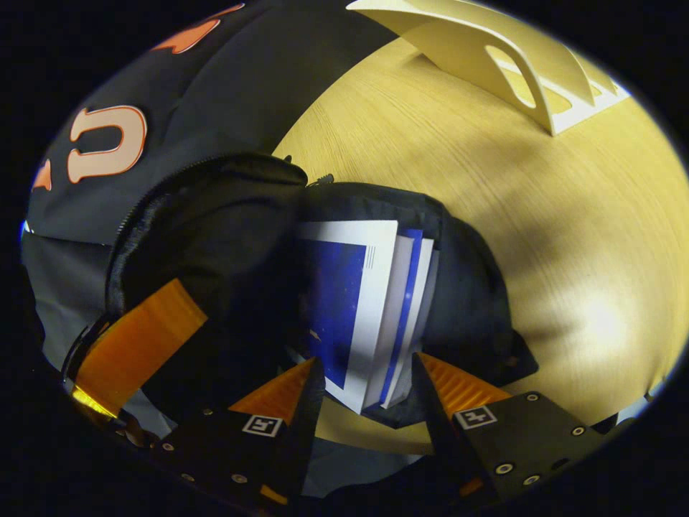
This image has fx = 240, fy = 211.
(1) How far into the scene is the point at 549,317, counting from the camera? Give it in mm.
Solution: approx. 122 mm
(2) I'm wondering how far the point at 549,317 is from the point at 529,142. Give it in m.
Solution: approx. 0.175 m
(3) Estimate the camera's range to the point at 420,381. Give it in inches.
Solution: approx. 4.2 in
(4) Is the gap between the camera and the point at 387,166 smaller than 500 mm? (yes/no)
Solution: yes
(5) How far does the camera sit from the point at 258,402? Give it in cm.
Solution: approx. 7.8 cm
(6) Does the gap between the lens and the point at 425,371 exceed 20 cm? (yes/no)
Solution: no
